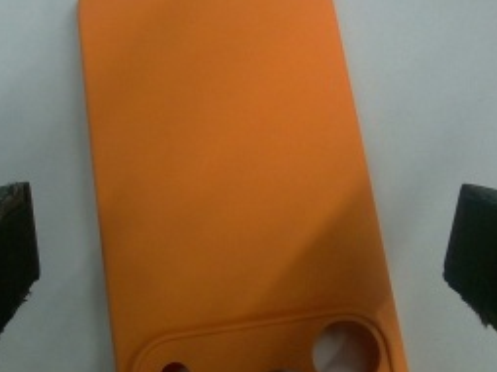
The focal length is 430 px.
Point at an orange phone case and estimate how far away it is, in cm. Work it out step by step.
Pixel: (229, 161)
Endpoints: (96, 202), (366, 170)
Size in pixels = √((366 − 96)² + (202 − 170)²) = 272 px
Actual size ≈ 7.5 cm
Distance = focal length × actual size ÷ size in pixels = 430 × 7.5 ÷ 272 = 11.9 cm
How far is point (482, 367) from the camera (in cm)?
12.1
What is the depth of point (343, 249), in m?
0.113
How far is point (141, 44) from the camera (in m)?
0.122
